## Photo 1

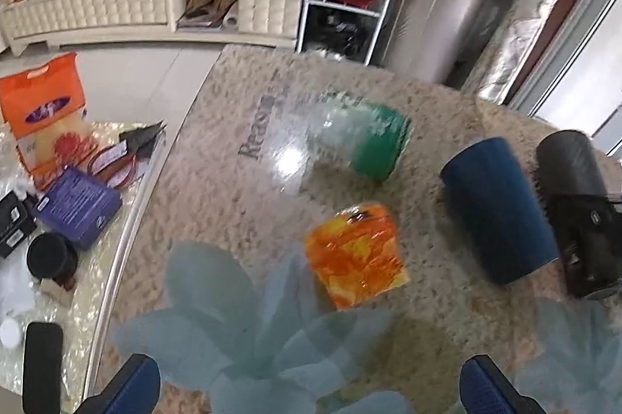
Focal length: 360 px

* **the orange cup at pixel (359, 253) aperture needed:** 6.2 cm
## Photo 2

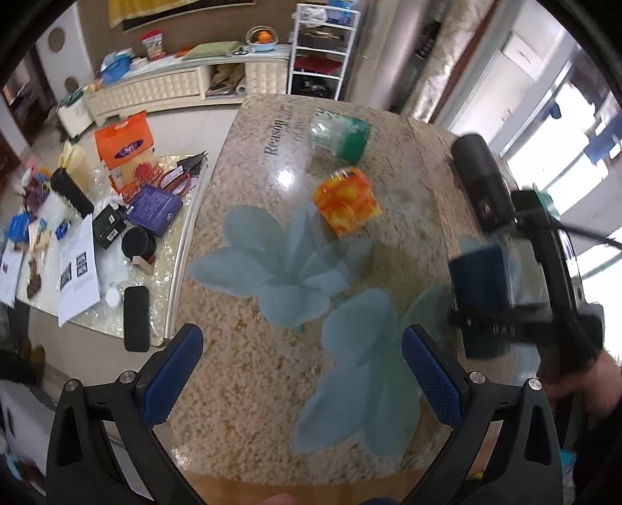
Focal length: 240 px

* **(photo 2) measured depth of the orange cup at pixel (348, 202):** 23.8 cm
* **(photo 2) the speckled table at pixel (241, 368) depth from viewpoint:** 22.1 cm
